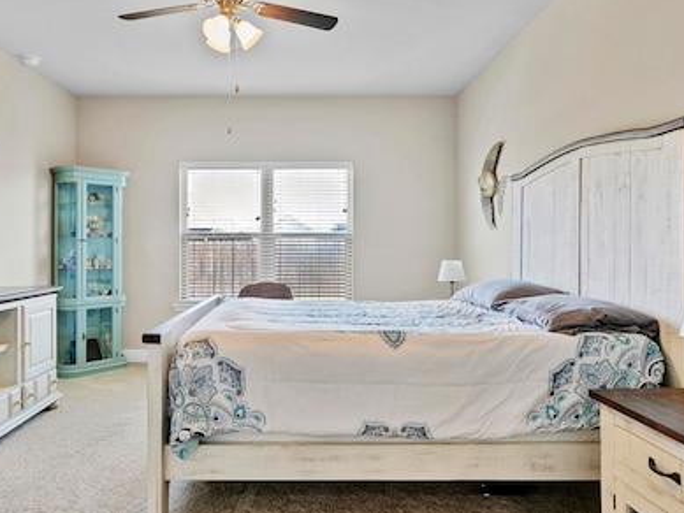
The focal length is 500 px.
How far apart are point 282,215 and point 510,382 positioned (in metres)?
3.45

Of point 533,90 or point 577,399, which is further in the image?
point 533,90

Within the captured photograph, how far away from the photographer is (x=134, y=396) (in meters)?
3.97

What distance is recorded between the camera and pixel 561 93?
3140mm

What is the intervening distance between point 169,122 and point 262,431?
3948mm

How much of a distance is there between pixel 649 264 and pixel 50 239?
4668 millimetres

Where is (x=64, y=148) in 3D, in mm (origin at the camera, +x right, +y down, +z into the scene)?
(-2735, -1062, 4758)

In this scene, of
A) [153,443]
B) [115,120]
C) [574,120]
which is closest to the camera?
[153,443]

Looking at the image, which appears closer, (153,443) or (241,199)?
(153,443)

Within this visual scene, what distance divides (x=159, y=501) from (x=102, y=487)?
72 cm

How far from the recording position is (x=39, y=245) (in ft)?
14.4

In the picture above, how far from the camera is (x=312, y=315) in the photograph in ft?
9.32

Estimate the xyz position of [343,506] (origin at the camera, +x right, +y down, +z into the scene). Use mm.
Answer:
(1, 1158, 2338)

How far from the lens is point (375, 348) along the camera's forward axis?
82.0 inches

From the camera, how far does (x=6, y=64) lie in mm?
3839

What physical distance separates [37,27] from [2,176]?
1.23 metres

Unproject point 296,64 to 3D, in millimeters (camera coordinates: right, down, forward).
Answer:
(-393, -1606, 4170)

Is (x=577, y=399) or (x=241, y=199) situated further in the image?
(x=241, y=199)

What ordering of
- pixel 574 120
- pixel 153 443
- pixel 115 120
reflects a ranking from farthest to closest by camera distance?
1. pixel 115 120
2. pixel 574 120
3. pixel 153 443

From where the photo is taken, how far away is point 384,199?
522cm

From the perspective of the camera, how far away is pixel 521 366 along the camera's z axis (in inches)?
83.2

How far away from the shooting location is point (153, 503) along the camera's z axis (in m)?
1.96

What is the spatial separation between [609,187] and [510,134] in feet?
4.70
